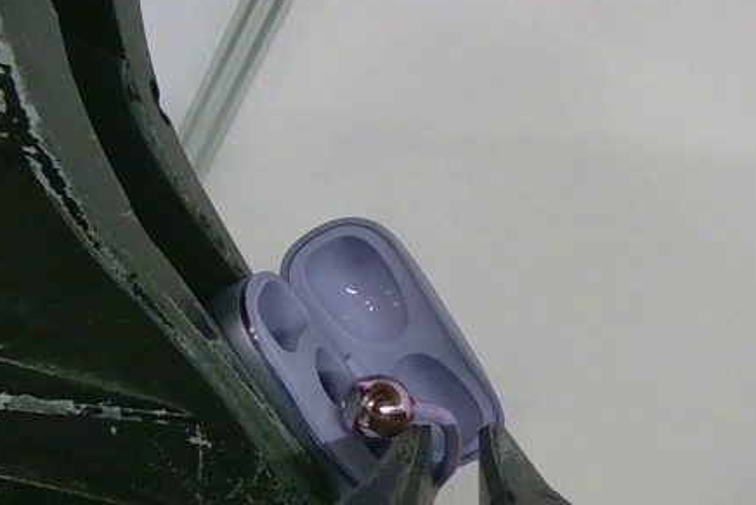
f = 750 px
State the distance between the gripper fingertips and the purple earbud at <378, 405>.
0.019m

